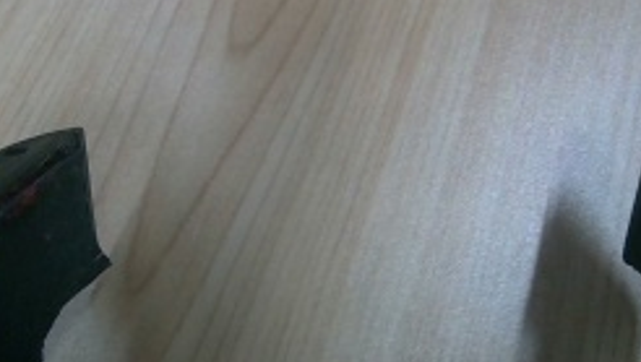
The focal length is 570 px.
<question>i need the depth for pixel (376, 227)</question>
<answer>105 millimeters, roughly.</answer>
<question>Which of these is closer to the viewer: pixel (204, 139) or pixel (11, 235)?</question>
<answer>It looks like pixel (11, 235) is nearer.</answer>
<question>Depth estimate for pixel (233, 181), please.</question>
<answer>I'd say 107 millimeters.</answer>
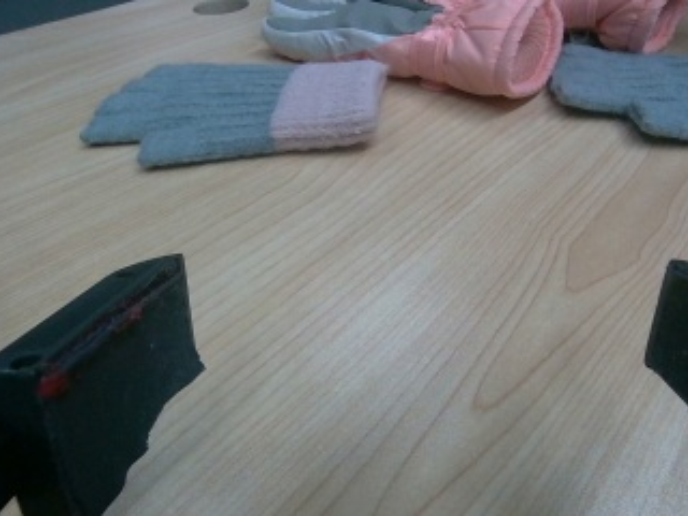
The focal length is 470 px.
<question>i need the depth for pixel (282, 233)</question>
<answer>192 millimeters, roughly.</answer>
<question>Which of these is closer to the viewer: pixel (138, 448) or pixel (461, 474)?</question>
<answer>It looks like pixel (138, 448) is nearer.</answer>
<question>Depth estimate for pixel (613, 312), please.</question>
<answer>I'd say 150 millimeters.</answer>
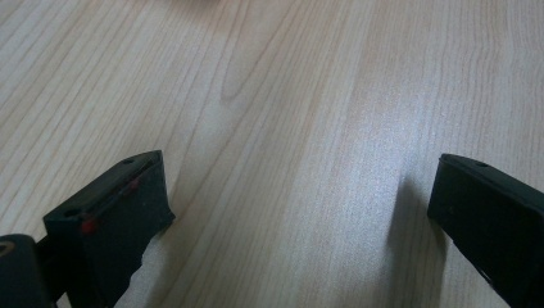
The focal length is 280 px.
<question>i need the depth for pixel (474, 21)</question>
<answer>126 millimeters, roughly.</answer>
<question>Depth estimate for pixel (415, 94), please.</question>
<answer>I'd say 113 millimeters.</answer>
